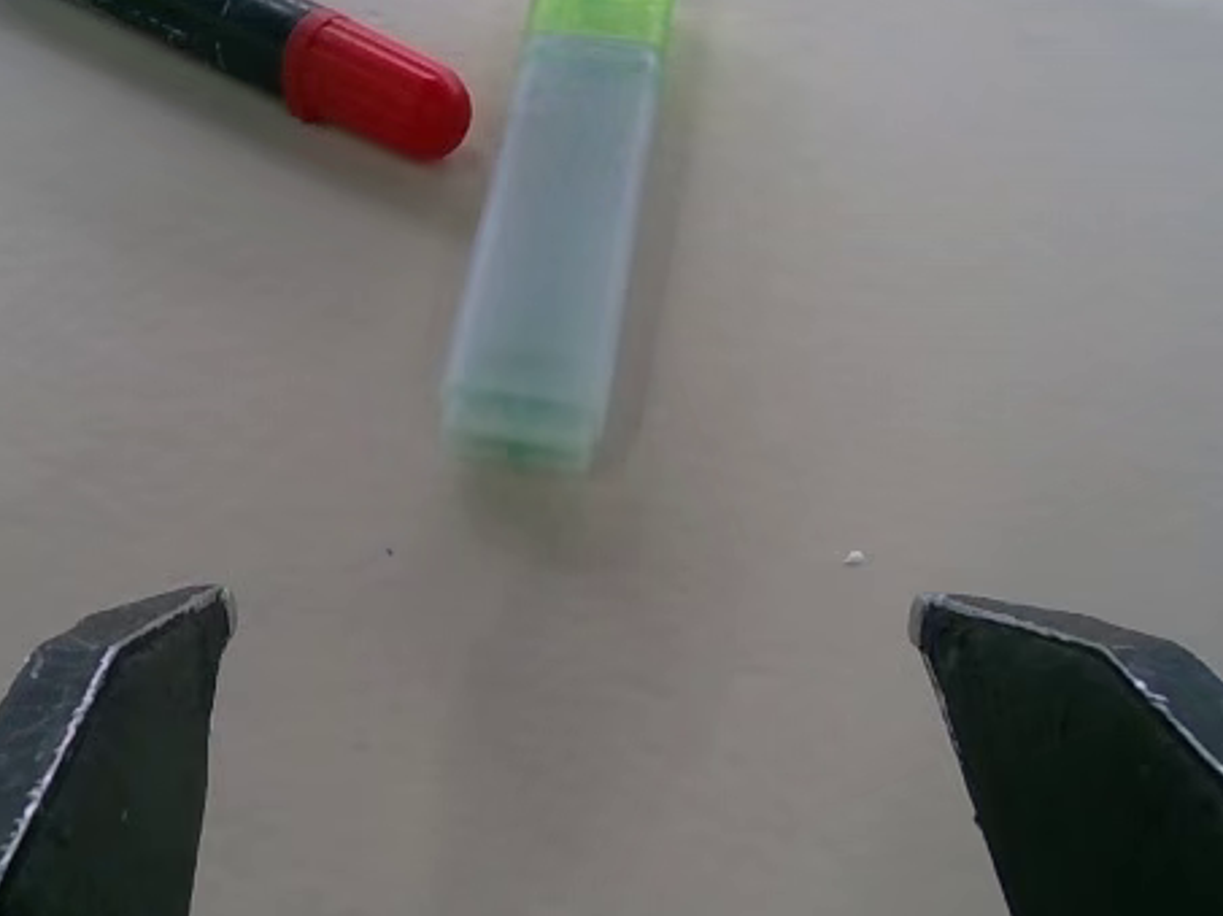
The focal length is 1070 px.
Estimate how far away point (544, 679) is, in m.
0.161
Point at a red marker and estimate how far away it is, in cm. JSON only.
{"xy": [341, 74], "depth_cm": 20.0}
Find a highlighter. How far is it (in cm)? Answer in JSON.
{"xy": [527, 376], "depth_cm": 17.3}
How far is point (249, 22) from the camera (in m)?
0.205
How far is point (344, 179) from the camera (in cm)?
20.7
